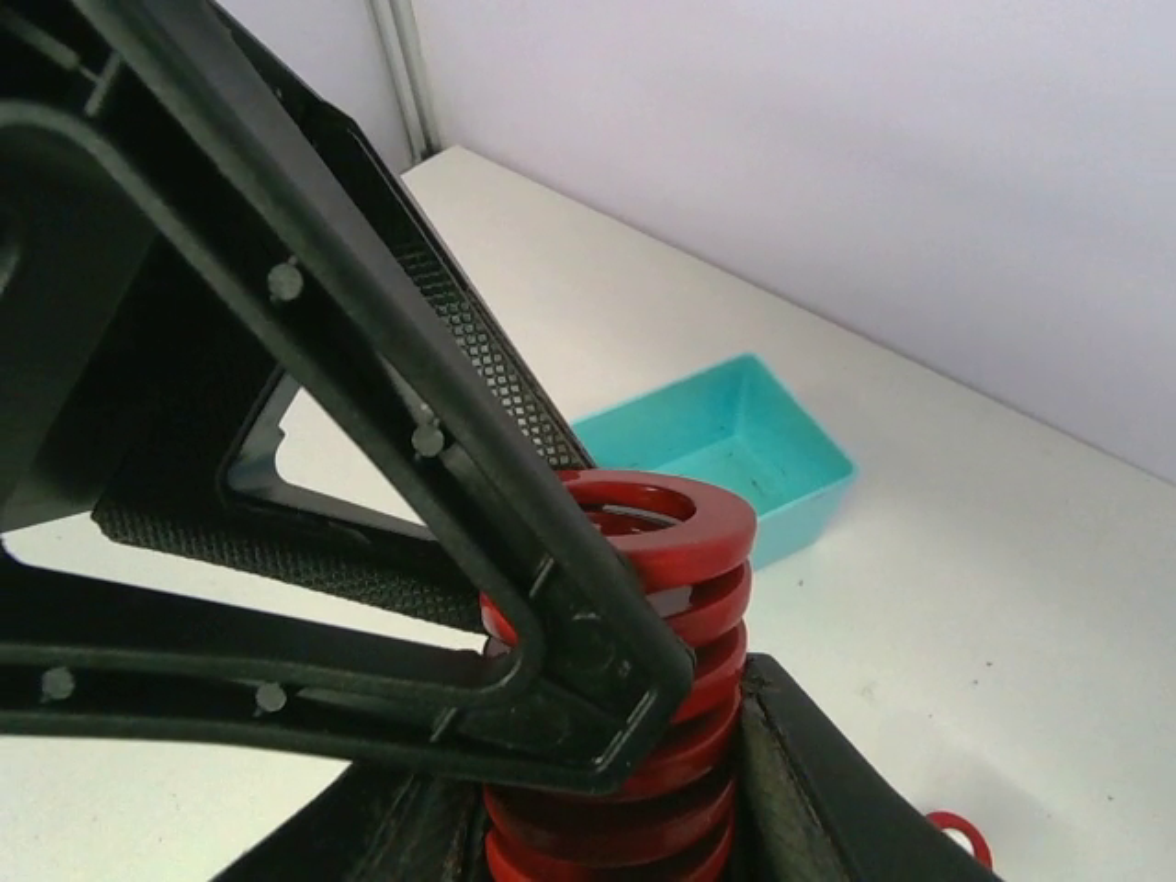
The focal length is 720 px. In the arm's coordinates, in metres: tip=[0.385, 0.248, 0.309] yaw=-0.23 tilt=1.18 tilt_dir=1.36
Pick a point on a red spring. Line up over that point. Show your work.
Red spring: at (680, 789)
Spot straight below the gripper: (594, 690)
Error right in the picture ≈ 0.010 m
Error up in the picture ≈ -0.016 m
Picture right, in the arm's axes = (cos(yaw), sin(yaw)) = (cos(-0.23), sin(-0.23)) = (0.974, -0.228)
Picture up, in the arm's axes = (-sin(yaw), cos(yaw)) = (0.228, 0.974)
Move = error right × picture right + error up × picture up = 0.010 × (0.974, -0.228) + (-0.016) × (0.228, 0.974) = (0.006, -0.018) m
New position = tip + move = (0.385, 0.248) + (0.006, -0.018) = (0.391, 0.230) m
Distance to move = √(0.006² + (-0.018)²) = 0.019 m
Lined up already (within 0.02 m)? 0.019 < 0.02, so yes
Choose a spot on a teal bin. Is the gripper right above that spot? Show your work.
Teal bin: at (724, 427)
Spot straight below the gripper: (594, 690)
Error right in the picture ≈ 0.079 m
Error up in the picture ≈ 0.287 m
Picture right, in the arm's axes = (cos(yaw), sin(yaw)) = (cos(-0.23), sin(-0.23)) = (0.974, -0.228)
Picture up, in the arm's axes = (-sin(yaw), cos(yaw)) = (0.228, 0.974)
Move = error right × picture right + error up × picture up = 0.079 × (0.974, -0.228) + 0.287 × (0.228, 0.974) = (0.142, 0.262) m
New position = tip + move = (0.385, 0.248) + (0.142, 0.262) = (0.527, 0.510) m
Distance to move = √(0.142² + 0.262²) = 0.298 m
Lined up (within 0.02 m)? 0.298 ≥ 0.02, so no
